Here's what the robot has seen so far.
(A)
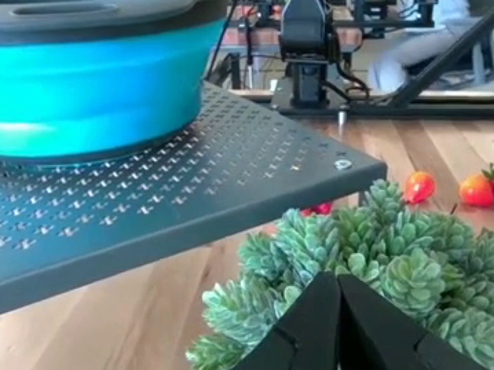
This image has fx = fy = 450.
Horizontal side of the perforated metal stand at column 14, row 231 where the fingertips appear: right
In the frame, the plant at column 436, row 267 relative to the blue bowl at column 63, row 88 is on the right.
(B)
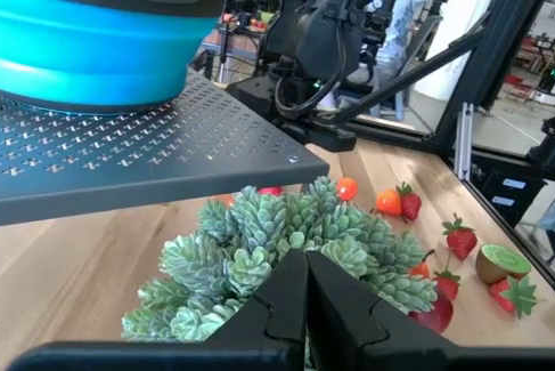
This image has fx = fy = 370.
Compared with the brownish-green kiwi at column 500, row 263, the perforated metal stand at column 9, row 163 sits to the left in the photo.
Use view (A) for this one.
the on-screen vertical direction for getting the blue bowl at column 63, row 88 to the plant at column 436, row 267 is down
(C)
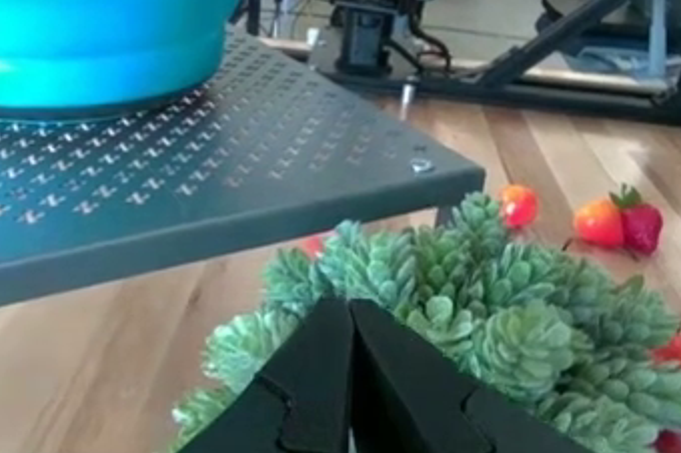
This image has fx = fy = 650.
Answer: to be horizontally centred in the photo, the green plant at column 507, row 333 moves left.
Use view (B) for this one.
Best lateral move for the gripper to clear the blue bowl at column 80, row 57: right.
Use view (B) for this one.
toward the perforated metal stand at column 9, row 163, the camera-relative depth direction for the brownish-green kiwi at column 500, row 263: closer
